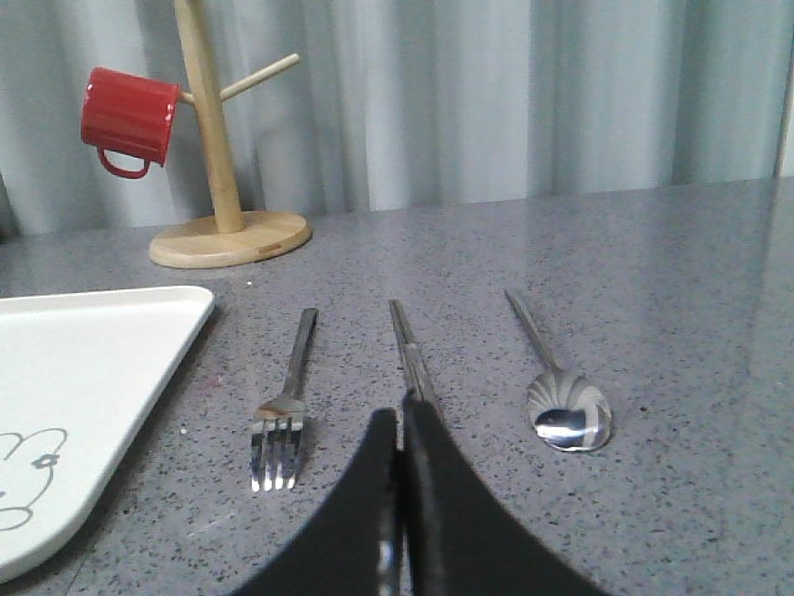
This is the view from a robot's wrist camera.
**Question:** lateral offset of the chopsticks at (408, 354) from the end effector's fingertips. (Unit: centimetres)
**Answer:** right by 0.5

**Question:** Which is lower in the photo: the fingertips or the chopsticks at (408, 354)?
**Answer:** the fingertips

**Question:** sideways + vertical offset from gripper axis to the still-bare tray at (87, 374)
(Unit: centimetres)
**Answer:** left by 18.4, then down by 10.6

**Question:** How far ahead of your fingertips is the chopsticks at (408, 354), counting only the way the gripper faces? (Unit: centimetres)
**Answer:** 22.3

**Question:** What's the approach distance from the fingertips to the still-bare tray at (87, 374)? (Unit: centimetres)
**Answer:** 22.1

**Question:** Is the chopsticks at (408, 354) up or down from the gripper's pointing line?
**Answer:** down

